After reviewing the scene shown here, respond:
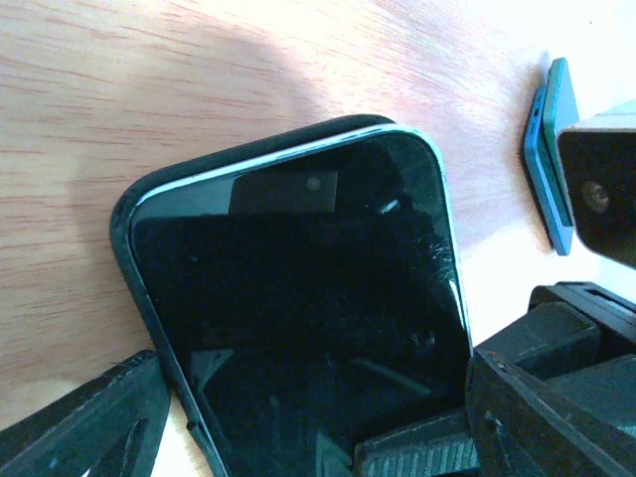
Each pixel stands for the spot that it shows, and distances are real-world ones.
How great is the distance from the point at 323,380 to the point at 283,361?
0.012m

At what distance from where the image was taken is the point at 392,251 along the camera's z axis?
9.2cm

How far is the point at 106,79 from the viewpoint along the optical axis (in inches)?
3.39

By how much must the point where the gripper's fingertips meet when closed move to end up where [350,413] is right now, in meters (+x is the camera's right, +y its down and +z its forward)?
(0.009, 0.013, 0.007)

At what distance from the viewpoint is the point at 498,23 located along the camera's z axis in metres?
0.233

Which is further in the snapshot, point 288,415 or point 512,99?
point 512,99

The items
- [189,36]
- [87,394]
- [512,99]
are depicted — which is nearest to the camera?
[87,394]

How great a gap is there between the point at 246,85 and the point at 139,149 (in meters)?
0.037

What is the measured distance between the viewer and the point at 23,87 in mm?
76

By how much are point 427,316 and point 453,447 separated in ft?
0.107

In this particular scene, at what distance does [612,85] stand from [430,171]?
56.6 centimetres

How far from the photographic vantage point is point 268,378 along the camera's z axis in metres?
0.095

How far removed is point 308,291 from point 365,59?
0.101 m

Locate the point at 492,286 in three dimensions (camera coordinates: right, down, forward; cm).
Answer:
(11.7, 3.4, 25.4)

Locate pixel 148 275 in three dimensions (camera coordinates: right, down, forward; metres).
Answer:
(-0.035, 0.009, 0.082)

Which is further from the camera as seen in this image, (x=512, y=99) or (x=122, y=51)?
(x=512, y=99)

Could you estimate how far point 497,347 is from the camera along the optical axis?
11.7 cm

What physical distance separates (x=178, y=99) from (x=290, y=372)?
7.4cm

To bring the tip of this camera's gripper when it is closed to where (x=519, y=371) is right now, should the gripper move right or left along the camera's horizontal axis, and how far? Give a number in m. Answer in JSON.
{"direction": "right", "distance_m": 0.042}

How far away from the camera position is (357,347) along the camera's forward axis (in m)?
0.097

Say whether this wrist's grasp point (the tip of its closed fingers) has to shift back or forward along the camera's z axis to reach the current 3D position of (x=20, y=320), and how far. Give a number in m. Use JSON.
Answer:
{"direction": "back", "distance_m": 0.017}

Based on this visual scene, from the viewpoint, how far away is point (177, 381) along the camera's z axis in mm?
90

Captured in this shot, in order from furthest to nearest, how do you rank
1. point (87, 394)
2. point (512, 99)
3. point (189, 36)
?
point (512, 99)
point (189, 36)
point (87, 394)

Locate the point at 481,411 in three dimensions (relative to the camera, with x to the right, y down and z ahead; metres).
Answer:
(0.037, 0.039, 0.085)

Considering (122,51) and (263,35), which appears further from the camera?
(263,35)

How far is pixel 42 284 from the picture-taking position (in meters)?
0.080

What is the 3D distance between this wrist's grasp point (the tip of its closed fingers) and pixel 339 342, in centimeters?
0.9
